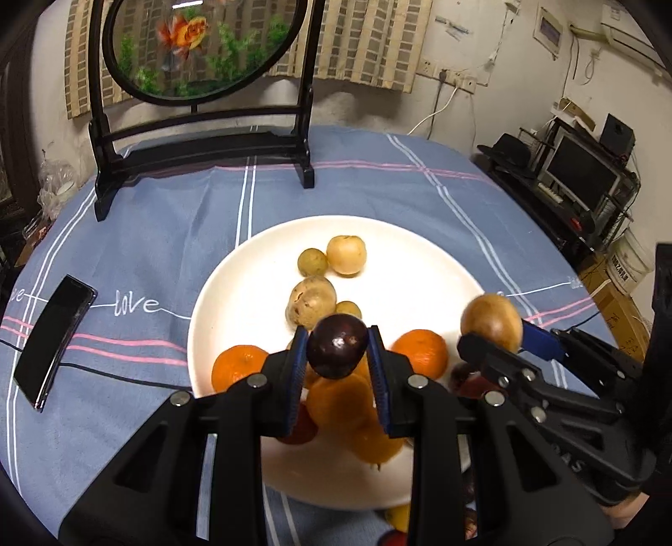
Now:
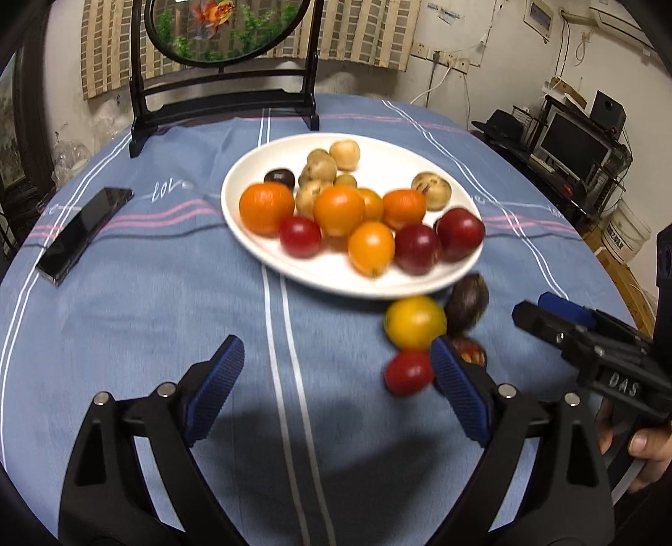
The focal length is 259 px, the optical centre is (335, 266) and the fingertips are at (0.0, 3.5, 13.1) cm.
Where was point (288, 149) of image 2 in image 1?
[274, 244]
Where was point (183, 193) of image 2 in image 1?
[146, 320]
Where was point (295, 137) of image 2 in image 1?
[284, 225]
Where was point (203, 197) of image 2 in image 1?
[169, 324]
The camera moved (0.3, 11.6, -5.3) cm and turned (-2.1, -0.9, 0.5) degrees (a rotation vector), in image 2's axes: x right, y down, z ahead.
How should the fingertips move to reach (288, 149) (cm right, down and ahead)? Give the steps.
Same point in image 1: (274, 244)
Lens distortion: too large to triangulate
Depth ≈ 28.7 cm
Right of the camera ≈ -5.8 cm
Down from the camera ≈ -14.2 cm
Offset = (right, down, depth) - fingertips = (-5.8, -14.2, 28.7) - (0.0, 3.5, 13.1) = (-5.8, -17.7, 15.6) cm
If I closed now, would that point be between the fingertips? no
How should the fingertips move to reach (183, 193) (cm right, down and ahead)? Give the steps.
Same point in image 1: (146, 320)
Lens distortion: too large to triangulate
Depth ≈ 22.8 cm
Right of the camera ≈ -15.9 cm
Down from the camera ≈ -7.6 cm
Offset = (right, down, depth) - fingertips = (-15.9, -7.6, 22.8) - (0.0, 3.5, 13.1) = (-15.9, -11.1, 9.7) cm
If I closed now, would that point be between the fingertips? no
